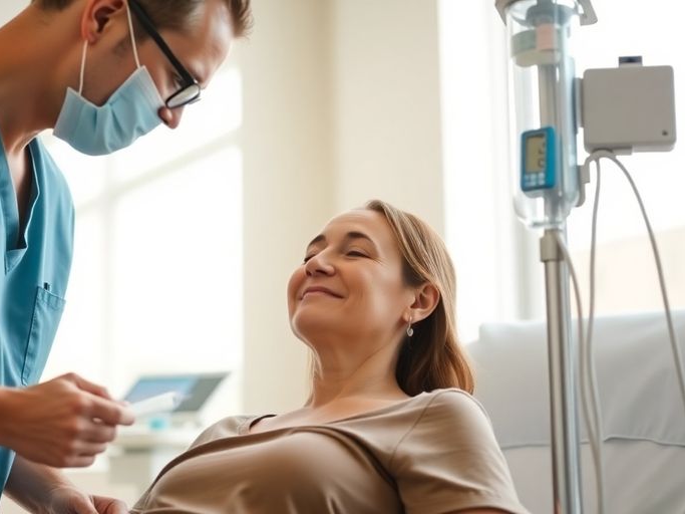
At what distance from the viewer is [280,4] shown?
3.66 metres

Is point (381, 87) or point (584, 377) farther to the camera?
point (381, 87)

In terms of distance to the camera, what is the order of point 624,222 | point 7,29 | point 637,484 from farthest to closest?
point 624,222
point 637,484
point 7,29

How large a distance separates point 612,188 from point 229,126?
1.33 m

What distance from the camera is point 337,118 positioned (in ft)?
11.9

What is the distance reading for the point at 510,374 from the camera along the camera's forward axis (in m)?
1.97

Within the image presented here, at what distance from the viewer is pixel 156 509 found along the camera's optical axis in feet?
4.86

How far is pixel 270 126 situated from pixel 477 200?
0.86 meters

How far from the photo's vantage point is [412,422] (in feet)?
4.87

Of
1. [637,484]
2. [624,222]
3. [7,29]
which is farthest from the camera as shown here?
[624,222]

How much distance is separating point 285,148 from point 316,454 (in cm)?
228

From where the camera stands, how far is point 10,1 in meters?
3.15

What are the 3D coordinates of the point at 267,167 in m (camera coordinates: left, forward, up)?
(0.26, 3.56, 0.31)

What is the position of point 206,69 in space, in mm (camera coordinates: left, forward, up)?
(177, 1331, 243)

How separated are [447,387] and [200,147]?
1.89 m

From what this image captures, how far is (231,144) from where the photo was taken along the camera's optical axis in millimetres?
3508

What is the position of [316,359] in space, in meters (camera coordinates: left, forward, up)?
(0.05, 1.84, -0.18)

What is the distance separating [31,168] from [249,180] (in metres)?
2.13

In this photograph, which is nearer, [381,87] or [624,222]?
[624,222]

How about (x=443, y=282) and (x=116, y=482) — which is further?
(x=116, y=482)

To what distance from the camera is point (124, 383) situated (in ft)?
10.7

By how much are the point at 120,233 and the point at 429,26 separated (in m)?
1.18

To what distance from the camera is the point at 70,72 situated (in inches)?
49.2
